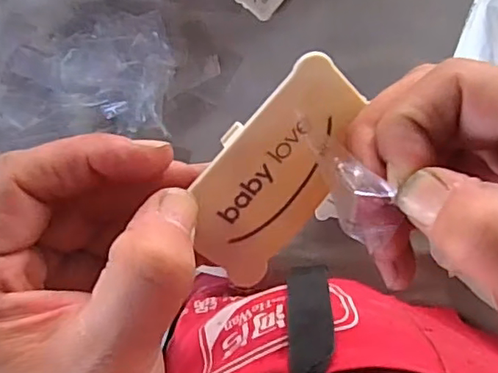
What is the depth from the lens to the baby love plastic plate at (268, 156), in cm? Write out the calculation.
Opposite edges: (348, 80), (199, 262)
Real span across the view ≈ 7.6 cm
Apparent span = √((348 − 199)² + (262 − 80)²) = 235 px
Focal length ≈ 560 px
Depth = focal length × real span ÷ apparent span = 560 × 7.6 ÷ 235 = 18.1 cm
